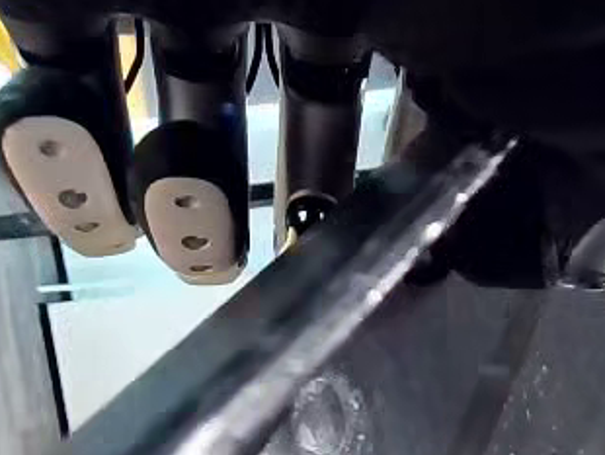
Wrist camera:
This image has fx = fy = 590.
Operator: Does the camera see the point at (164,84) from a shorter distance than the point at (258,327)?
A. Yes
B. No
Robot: B
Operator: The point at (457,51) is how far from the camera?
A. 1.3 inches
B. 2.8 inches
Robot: B
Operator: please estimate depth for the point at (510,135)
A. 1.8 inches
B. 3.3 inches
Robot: B
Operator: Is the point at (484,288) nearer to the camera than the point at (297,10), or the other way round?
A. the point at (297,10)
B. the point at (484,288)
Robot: A
